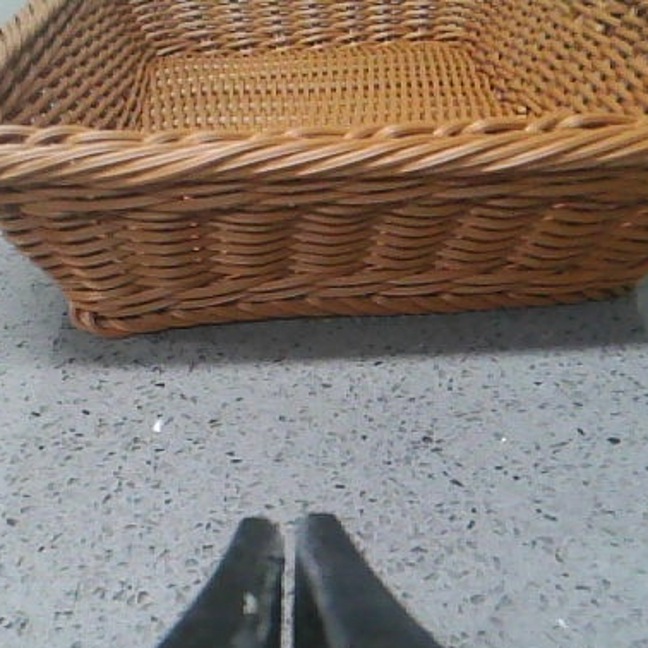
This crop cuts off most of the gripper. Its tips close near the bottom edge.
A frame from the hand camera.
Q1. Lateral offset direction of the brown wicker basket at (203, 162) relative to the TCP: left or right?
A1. Left, no doubt.

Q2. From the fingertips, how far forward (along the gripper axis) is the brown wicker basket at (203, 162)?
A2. Something like 97 millimeters.

